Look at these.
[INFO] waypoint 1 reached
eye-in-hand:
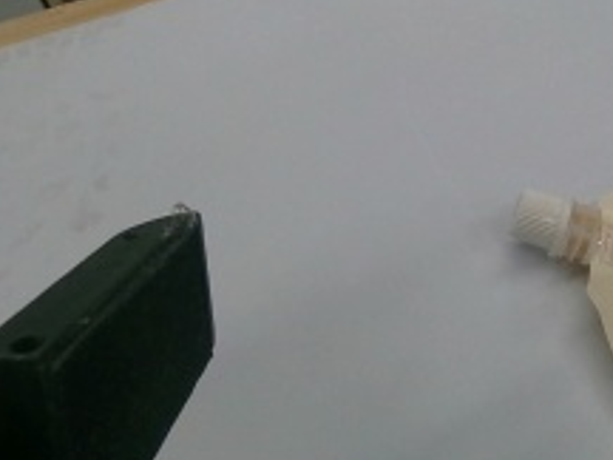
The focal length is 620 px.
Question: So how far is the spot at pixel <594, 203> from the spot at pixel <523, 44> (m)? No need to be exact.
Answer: 0.11

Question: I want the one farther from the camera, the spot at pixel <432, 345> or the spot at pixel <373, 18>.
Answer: spot at pixel <373, 18>

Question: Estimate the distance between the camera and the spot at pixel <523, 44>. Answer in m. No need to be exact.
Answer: 0.29

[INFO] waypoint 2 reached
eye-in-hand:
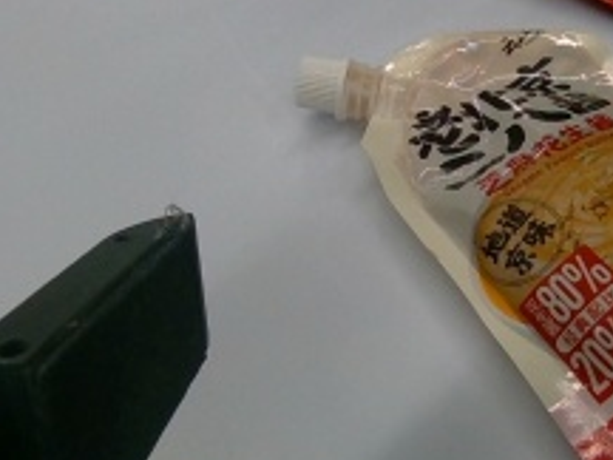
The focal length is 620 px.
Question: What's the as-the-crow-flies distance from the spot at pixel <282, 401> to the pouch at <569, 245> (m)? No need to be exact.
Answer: 0.08

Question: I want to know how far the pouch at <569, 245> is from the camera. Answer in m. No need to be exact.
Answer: 0.14

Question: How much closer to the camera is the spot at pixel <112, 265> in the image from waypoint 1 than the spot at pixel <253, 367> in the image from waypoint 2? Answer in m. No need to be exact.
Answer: 0.09

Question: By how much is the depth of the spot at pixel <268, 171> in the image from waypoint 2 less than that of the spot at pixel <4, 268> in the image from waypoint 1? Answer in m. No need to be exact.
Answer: 0.05

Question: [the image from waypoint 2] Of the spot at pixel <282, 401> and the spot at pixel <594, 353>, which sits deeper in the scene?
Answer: spot at pixel <282, 401>

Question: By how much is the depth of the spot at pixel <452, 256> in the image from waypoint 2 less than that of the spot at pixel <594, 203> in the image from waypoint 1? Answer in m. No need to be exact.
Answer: 0.05

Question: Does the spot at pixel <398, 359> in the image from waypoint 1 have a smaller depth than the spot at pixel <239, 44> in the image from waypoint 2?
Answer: yes

